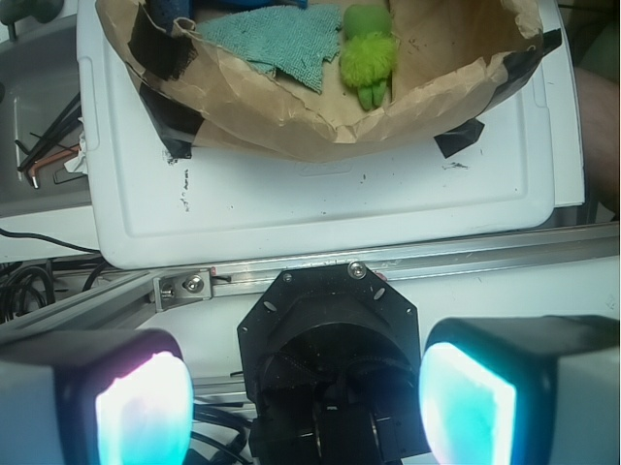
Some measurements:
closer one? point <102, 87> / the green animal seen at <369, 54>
The green animal seen at <369, 54>.

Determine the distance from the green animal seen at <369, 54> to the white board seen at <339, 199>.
10.5 centimeters.

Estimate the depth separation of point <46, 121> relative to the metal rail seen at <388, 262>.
5.9 centimeters.

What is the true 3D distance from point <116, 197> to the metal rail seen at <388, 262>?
22.8 centimeters.

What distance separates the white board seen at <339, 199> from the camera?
25.6 centimeters.

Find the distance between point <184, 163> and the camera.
25.7 centimeters.

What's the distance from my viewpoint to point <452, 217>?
25.2 centimeters.

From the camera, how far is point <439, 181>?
25.4 centimeters.

